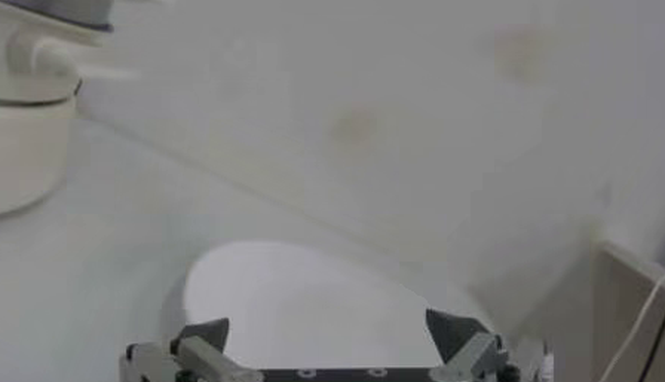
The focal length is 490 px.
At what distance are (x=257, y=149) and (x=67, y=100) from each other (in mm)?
307

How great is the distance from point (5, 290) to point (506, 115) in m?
0.607

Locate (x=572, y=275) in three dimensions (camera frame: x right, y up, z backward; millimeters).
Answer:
(352, -125, -729)

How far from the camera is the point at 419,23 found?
2.112ft

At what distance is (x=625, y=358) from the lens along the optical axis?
71.8 centimetres

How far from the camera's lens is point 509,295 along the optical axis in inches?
28.77

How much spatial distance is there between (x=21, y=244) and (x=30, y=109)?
9.3 cm

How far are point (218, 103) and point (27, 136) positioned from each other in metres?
0.341

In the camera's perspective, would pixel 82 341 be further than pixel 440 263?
No

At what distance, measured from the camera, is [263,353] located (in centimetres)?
32.9

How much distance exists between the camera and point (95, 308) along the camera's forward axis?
0.987 ft

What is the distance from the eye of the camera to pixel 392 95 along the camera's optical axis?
661 mm

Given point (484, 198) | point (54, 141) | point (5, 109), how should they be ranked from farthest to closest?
point (484, 198) > point (54, 141) > point (5, 109)

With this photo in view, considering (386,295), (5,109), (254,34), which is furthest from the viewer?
(254,34)

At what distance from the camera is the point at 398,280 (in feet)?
2.055

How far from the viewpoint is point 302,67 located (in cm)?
64.7

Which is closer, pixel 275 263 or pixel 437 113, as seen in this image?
pixel 275 263

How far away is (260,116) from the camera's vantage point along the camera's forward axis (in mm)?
656

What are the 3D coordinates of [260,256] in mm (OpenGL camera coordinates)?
(-64, -58, -431)

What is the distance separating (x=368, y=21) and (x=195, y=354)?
556 mm

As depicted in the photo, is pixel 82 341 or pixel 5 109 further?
pixel 5 109

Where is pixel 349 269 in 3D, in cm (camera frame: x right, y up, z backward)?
(1.7, -8.1, -50.1)

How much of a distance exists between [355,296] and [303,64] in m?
0.323
